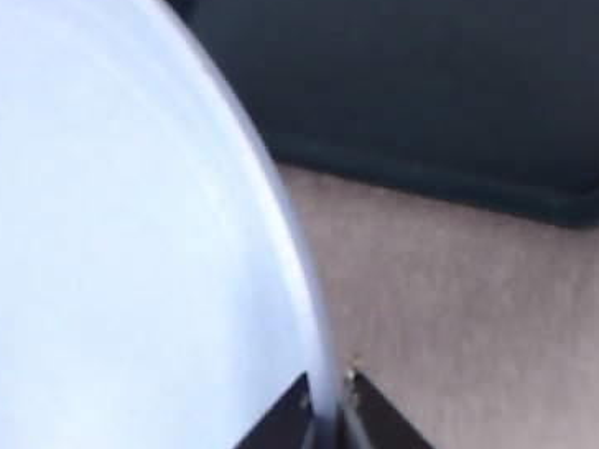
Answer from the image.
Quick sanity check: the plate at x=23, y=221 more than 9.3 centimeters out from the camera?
Yep
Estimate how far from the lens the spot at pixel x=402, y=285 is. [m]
0.319 meters
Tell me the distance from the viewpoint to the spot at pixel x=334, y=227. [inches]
13.2 inches
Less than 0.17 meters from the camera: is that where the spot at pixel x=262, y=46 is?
Nope
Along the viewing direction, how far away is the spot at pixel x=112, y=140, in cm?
15.3 centimeters
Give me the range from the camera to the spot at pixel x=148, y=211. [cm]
15.4 centimeters
